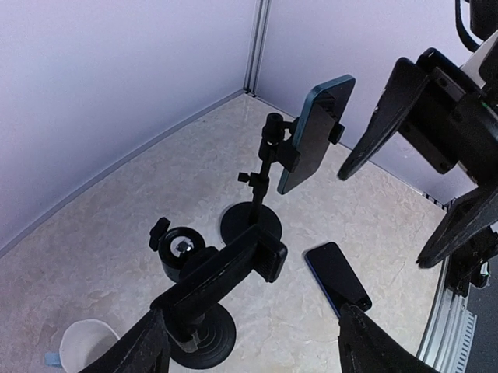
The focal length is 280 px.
Would the phone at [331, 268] survive a crop that discards the right half of the image? Answer: no
If you push the phone sideways from its right side, as seen from the camera, does it move away from the gripper or toward the gripper? Answer: toward the gripper
